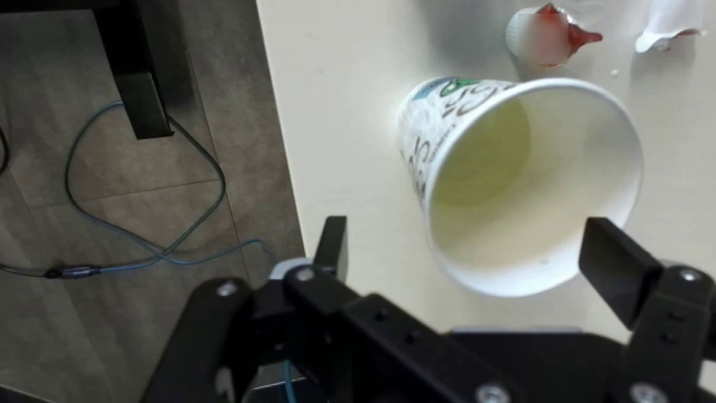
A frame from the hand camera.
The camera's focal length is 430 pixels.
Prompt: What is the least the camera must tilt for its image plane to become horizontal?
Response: About 26 deg

